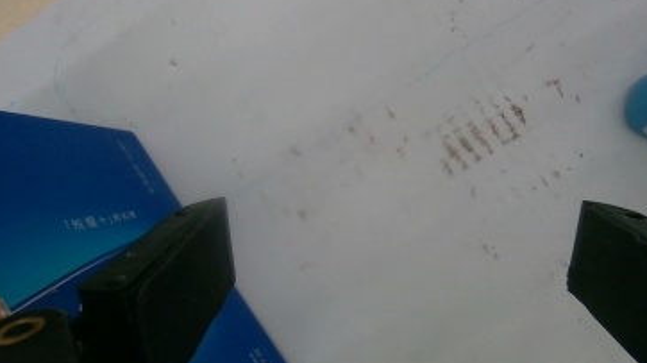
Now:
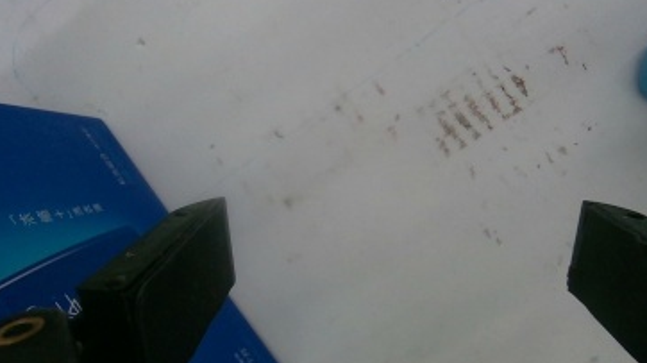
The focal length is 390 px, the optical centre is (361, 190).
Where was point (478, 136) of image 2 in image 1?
[479, 159]
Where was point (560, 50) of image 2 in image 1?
[555, 84]
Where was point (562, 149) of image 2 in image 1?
[555, 173]
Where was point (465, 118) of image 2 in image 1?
[468, 142]
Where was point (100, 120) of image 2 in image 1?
[132, 133]
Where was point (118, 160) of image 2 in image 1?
[147, 170]
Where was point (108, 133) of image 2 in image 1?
[138, 145]
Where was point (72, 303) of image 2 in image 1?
hidden
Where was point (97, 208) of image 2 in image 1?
[132, 215]
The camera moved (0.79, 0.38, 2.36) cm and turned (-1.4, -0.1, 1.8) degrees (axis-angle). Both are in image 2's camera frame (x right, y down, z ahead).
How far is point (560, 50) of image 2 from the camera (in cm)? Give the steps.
Same point in image 1: (555, 84)
Lens distortion: small
Without the rotation = (555, 84) rotated by (1.4, 0.1, -1.8) degrees = (554, 67)
Shift in y = 67 - 50 = 17 px
Pixels from centre = 67 - 190 = -123 px
Depth = (focal length × move down - pixels from centre × move ahead) / shift = (390 × 0.38 - (-123) × 2.36) / 17 = (148.2 - (-290.28)) / 17 = 438.48 / 17 = 25.8 cm
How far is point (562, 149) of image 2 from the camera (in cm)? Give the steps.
Same point in image 1: (555, 173)
Lens distortion: small
Without the rotation = (555, 173) rotated by (1.4, 0.1, -1.8) degrees = (555, 157)
Shift in y = 157 - 149 = 8 px, too small to triangulate
Estimated depth ≈ 26.6 cm
